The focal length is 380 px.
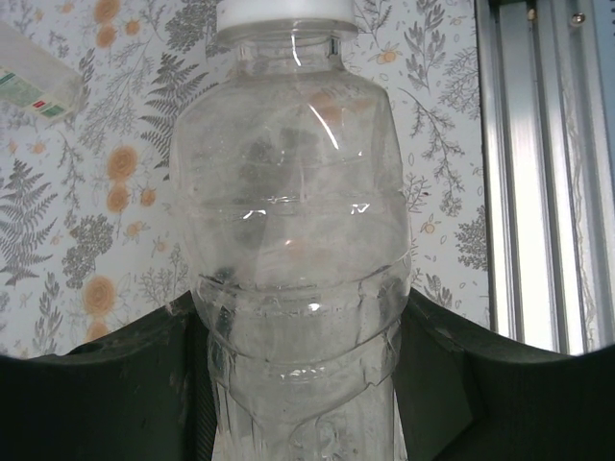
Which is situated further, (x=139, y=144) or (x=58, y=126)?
(x=58, y=126)

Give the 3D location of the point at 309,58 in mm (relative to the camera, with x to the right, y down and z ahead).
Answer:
(1, -36, 78)

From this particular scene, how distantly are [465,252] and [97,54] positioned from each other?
0.480 metres

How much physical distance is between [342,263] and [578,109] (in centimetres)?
33.4

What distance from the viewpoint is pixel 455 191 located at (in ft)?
1.052

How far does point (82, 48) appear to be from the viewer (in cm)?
47.0

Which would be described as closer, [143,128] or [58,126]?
[143,128]

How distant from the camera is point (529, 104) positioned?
31.7 centimetres

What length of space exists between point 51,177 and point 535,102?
51.6 cm

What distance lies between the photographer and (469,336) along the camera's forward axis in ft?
0.270

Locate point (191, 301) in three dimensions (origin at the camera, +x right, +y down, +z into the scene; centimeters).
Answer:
(-3.2, 2.0, 10.7)

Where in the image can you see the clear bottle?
(292,240)

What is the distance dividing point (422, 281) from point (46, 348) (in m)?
0.395

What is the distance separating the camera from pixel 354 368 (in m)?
0.083

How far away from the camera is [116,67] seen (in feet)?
1.472

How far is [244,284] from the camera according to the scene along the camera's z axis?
78 millimetres

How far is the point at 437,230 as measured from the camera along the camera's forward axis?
1.045 ft

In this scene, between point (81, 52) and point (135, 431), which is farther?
point (81, 52)
